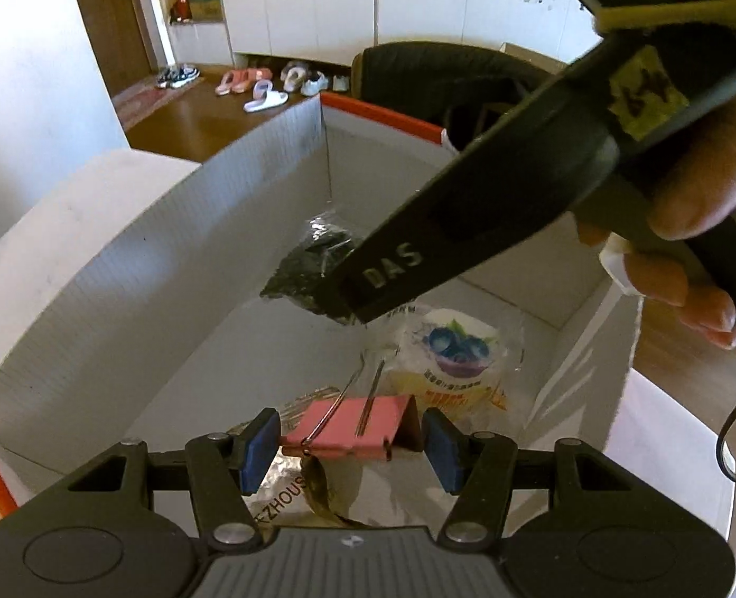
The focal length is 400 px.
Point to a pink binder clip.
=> 355,419
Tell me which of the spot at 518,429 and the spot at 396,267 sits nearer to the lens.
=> spot at 396,267
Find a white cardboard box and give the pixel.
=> 90,308
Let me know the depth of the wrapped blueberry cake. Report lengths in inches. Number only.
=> 7.6
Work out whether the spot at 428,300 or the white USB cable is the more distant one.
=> No white USB cable in view.
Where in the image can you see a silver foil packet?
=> 280,492
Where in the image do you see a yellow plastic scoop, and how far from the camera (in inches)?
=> No yellow plastic scoop in this image.
